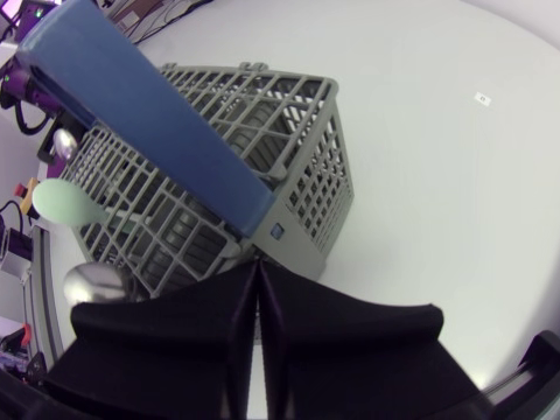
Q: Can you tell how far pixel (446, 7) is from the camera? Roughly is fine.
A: approx. 28 cm
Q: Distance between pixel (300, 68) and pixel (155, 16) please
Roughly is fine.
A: approx. 107 cm
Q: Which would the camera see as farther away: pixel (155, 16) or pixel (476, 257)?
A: pixel (155, 16)
